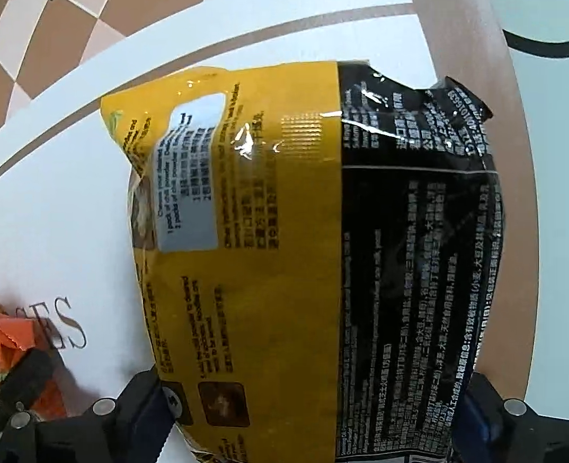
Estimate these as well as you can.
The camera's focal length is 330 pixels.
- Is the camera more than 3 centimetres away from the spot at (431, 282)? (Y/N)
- Y.
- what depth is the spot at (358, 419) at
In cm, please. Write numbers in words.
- Seven centimetres.
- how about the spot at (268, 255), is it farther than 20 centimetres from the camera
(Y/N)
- N.
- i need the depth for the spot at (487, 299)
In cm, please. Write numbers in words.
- Six centimetres.
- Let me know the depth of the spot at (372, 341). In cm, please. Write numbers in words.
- Seven centimetres.
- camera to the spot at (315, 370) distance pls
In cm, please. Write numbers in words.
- Seven centimetres.
